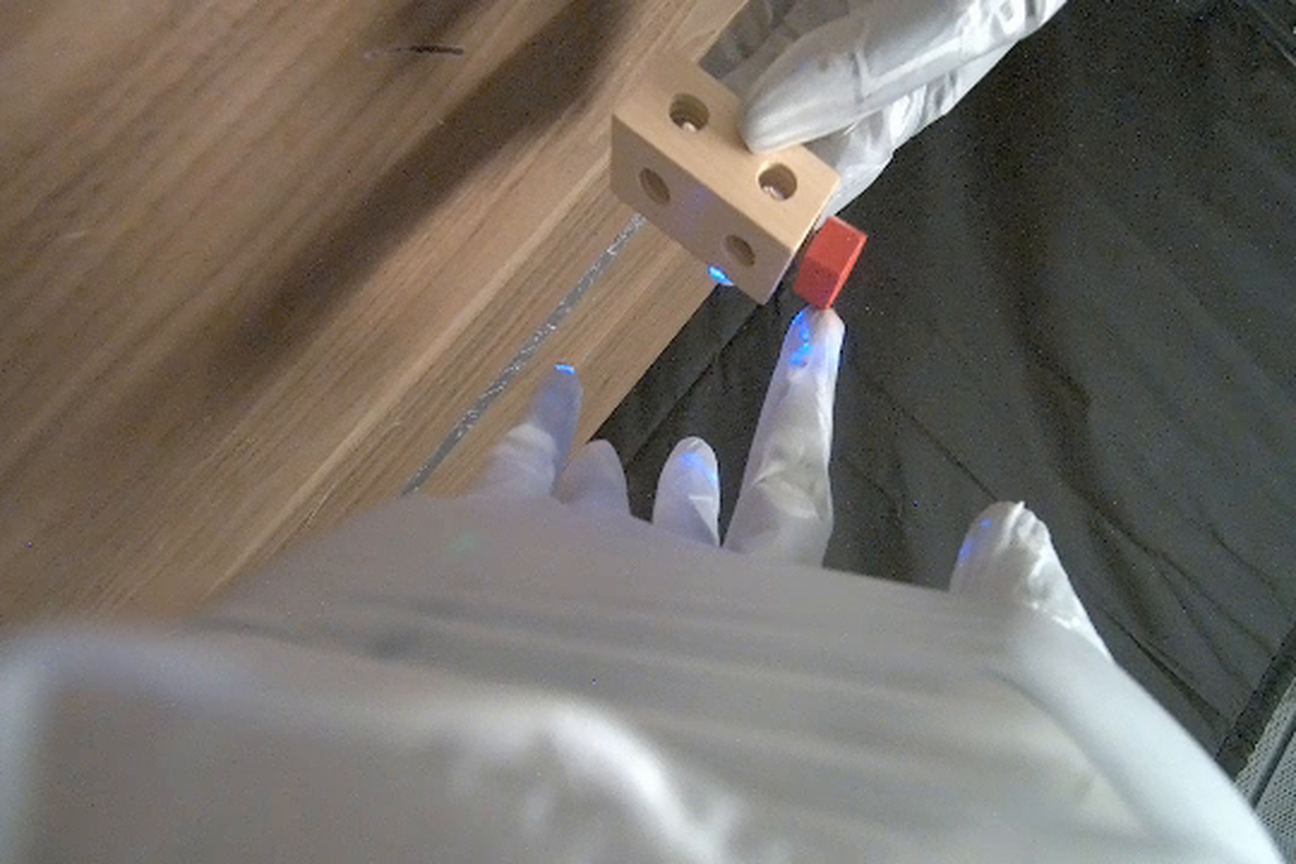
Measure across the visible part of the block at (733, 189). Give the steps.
Real span: about 5.0 cm
Edge pixels: (622, 104), (801, 241)
Span in pixels = sqrt((801 - 622)^2 + (241 - 104)^2) = 225 px
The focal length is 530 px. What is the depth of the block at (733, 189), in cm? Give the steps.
Distance = focal length * real span / span in pixels = 530 * 5.0 / 225 = 11.8 cm
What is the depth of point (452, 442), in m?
0.36
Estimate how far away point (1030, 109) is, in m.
0.71
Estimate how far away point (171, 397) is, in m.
0.19
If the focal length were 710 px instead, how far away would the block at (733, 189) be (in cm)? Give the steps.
Distance = focal length * real span / span in pixels = 710 * 5.0 / 225 = 15.8 cm
